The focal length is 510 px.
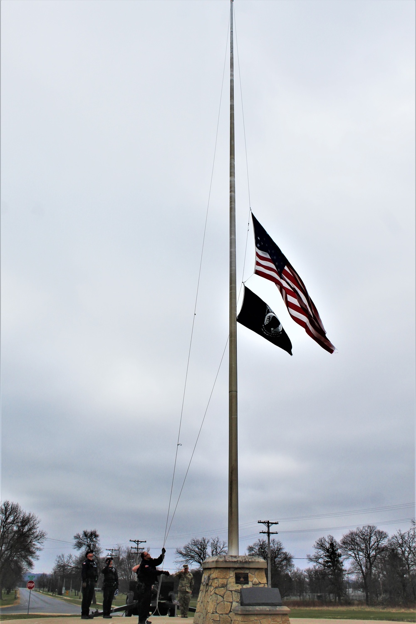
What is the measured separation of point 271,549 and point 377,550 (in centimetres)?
1416

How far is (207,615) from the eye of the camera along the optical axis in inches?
388

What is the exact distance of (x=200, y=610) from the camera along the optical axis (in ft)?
34.3

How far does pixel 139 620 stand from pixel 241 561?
2285mm

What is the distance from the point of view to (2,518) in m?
44.8

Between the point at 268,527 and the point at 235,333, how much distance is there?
47553 millimetres

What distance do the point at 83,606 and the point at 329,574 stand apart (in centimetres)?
5740

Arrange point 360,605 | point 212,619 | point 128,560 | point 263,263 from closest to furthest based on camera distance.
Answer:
point 212,619 → point 263,263 → point 360,605 → point 128,560

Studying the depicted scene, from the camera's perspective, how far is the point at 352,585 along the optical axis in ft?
211

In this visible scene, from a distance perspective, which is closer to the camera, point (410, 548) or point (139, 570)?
point (139, 570)

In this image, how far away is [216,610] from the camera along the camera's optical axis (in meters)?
9.76

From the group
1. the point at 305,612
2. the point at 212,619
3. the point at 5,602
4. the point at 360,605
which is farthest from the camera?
the point at 360,605

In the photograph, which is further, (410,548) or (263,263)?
(410,548)

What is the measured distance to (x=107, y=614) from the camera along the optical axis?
39.7ft

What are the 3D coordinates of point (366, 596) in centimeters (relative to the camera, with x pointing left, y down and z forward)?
(-1826, 3285, 5866)

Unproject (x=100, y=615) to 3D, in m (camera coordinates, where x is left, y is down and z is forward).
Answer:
(2.69, 7.62, 12.79)

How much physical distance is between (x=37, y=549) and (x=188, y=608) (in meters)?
40.2

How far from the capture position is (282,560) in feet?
219

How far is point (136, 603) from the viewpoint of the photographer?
11469 millimetres

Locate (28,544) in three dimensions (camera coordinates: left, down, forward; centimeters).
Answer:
(1605, 2078, 4547)

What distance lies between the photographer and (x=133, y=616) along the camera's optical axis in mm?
14617

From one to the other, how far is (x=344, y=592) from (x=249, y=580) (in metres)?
59.4

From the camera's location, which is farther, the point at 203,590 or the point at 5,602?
the point at 5,602
